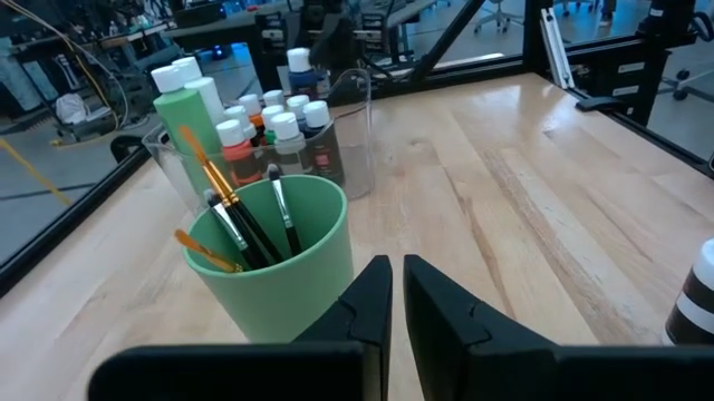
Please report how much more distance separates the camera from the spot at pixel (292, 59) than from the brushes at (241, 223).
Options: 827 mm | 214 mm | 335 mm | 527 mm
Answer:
214 mm
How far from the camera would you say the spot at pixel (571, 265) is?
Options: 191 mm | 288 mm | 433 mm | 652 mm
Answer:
288 mm
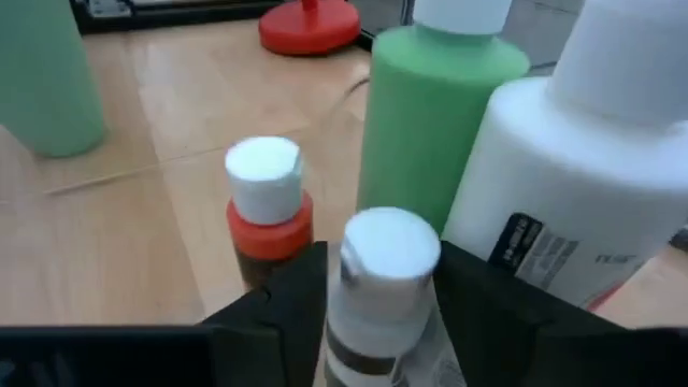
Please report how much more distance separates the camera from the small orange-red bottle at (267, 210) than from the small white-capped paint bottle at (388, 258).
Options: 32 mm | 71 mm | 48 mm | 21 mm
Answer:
21 mm
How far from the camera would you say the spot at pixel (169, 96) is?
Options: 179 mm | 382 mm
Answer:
382 mm
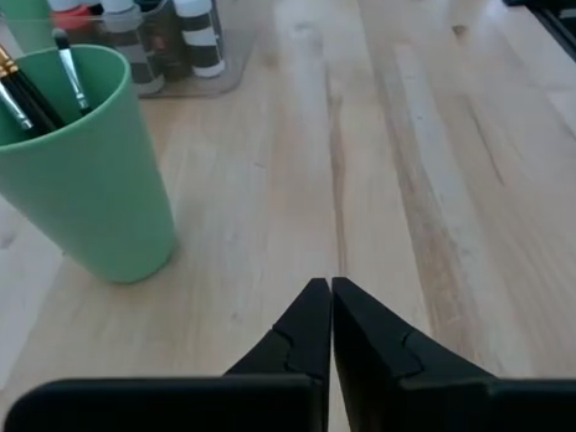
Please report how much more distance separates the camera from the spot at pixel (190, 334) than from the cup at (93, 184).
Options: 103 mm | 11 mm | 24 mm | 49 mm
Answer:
49 mm
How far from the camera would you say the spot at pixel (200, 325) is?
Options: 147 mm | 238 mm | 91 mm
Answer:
238 mm
